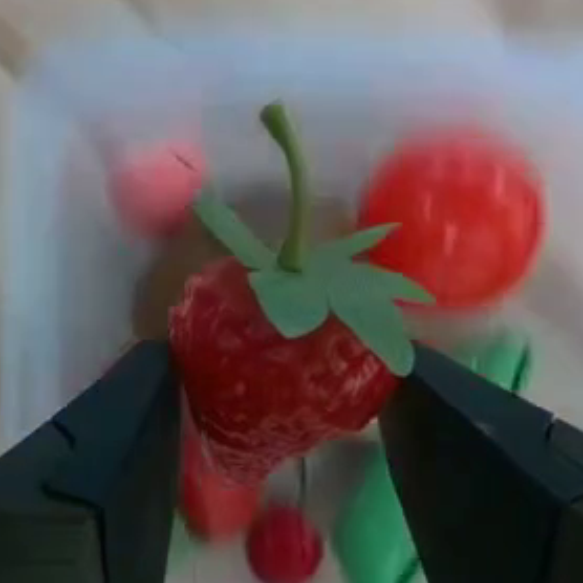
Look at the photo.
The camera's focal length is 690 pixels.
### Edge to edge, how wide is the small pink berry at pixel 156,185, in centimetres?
Around 2.7 cm, I'd say.

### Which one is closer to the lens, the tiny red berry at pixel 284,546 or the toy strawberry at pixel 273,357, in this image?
The toy strawberry is closer.

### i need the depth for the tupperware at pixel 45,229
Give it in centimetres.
Around 21.7 cm.

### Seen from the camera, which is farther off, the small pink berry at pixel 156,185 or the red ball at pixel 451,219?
I think the small pink berry.

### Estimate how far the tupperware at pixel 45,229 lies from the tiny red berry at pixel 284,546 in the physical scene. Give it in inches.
Best guess: 4.9 in.

